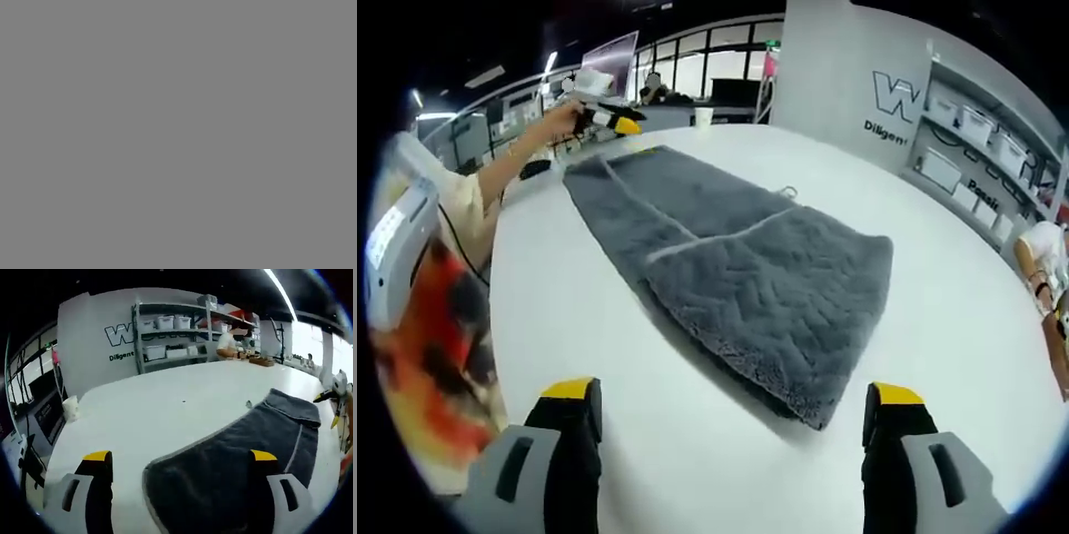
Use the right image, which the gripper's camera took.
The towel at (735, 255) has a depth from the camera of 20.0cm.
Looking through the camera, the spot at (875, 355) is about 16.2cm away.
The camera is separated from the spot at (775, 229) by 26.6cm.
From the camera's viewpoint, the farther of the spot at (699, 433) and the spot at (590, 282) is the spot at (590, 282).
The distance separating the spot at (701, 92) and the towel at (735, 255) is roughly 487.3cm.
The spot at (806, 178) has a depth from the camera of 44.3cm.
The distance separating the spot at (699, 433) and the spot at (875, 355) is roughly 15.2cm.
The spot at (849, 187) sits 45.0cm from the camera.
